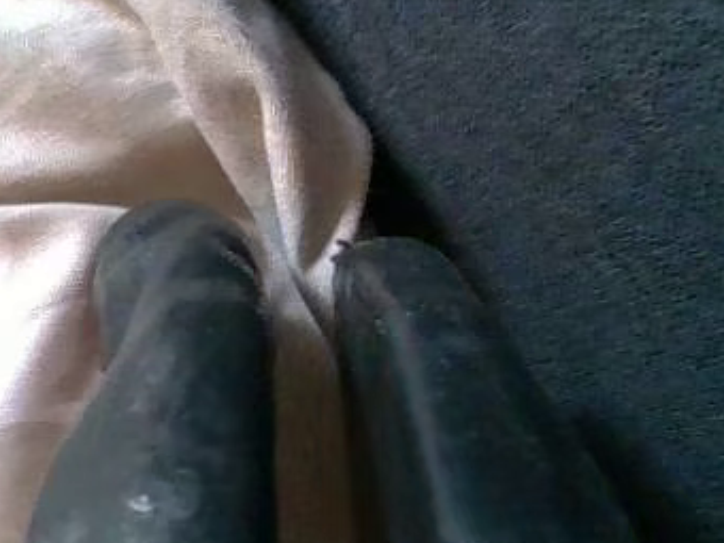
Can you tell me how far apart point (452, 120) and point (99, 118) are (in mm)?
47

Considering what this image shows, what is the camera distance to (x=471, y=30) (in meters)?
0.111

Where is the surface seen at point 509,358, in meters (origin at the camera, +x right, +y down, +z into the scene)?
(0.013, 0.008, 0.080)

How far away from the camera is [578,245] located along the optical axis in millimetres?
110

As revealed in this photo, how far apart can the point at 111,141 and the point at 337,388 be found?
4.5 centimetres

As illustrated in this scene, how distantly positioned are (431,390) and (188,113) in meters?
0.060

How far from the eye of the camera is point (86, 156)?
106 mm

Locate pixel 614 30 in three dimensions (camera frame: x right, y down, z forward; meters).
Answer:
(0.028, -0.027, 0.097)

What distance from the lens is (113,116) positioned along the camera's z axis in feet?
0.354

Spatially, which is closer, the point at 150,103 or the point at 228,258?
the point at 228,258

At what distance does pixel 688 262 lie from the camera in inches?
3.97

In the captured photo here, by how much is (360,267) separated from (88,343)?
1.28 inches

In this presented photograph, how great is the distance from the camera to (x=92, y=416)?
0.062 m

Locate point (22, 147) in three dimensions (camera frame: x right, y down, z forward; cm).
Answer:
(-4.3, -1.6, 10.3)

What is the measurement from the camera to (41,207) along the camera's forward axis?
0.331ft

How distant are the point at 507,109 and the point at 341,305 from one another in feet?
0.118

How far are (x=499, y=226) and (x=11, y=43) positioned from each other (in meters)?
0.070

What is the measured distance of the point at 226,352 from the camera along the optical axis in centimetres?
6.6

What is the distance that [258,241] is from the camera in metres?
0.107

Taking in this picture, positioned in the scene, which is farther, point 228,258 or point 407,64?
point 407,64
